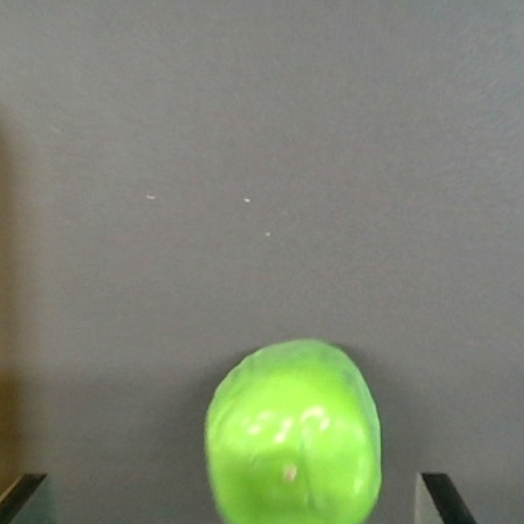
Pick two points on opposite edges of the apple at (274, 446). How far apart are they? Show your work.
Real span ≈ 6.1 cm
Edge pixels: (206, 446), (381, 446)
Span in the image = 381 − 206 = 175 px
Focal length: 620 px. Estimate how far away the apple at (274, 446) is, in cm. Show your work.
Distance from the camera = focal length × real span ÷ span in the image = 620 × 6.1 ÷ 175 = 21.6 cm
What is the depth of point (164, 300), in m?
0.273
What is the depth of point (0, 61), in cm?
27.3
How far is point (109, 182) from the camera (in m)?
0.272
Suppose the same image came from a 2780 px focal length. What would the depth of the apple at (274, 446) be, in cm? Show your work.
Distance from the camera = focal length × real span ÷ span in the image = 2780 × 6.1 ÷ 175 = 96.9 cm
